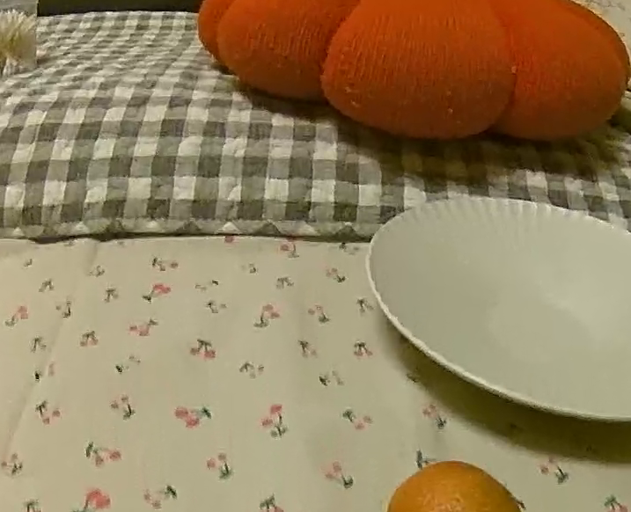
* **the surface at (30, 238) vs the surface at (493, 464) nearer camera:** the surface at (493, 464)
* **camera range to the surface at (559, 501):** 25.9 centimetres
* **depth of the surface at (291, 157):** 45.0 centimetres
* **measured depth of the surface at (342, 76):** 42.4 centimetres
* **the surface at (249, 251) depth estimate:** 42.4 centimetres
